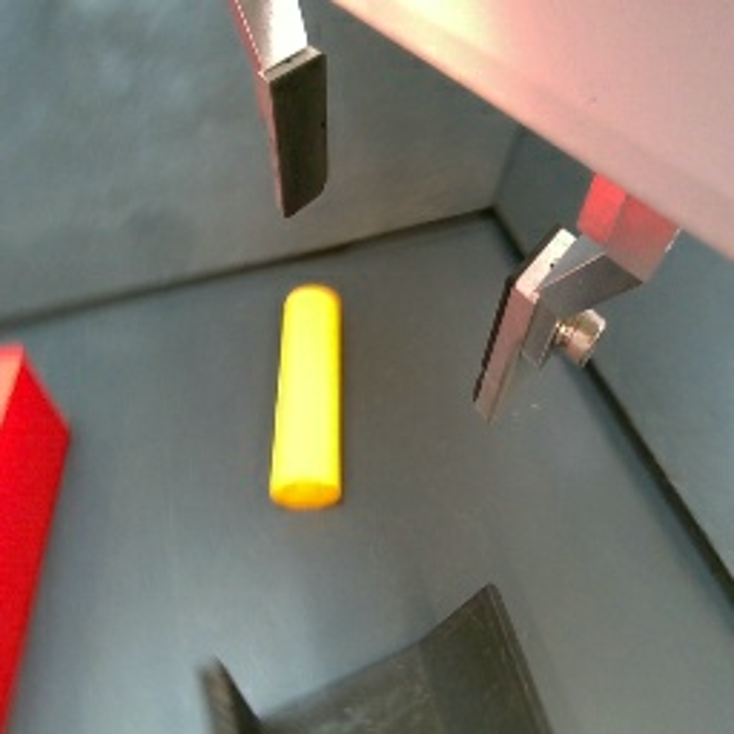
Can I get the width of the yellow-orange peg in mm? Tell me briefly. My estimate is 32 mm.
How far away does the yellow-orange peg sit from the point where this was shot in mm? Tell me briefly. Maybe 220 mm.
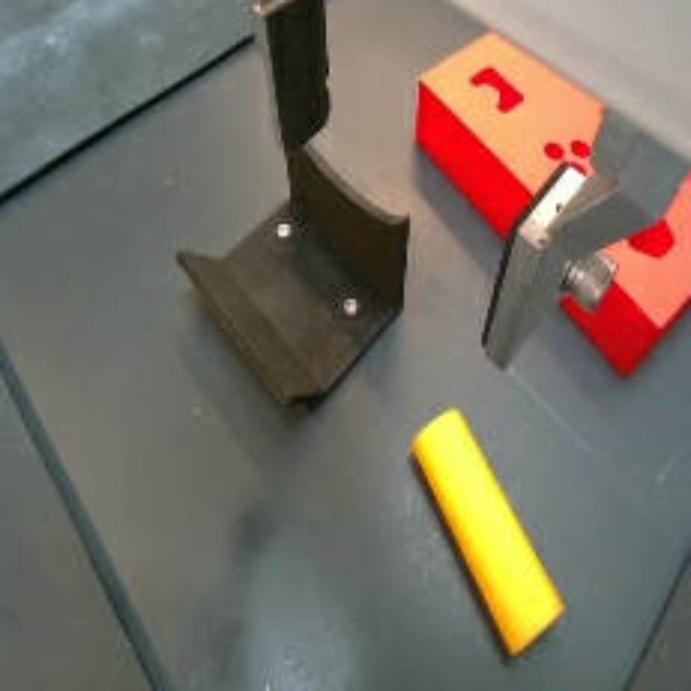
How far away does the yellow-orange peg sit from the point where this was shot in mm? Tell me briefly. Maybe 242 mm.
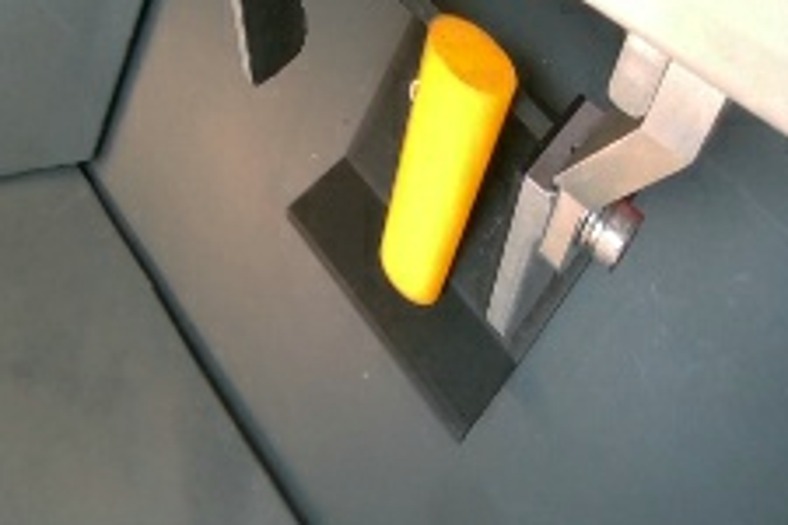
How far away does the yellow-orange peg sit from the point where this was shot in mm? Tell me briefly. Maybe 179 mm.
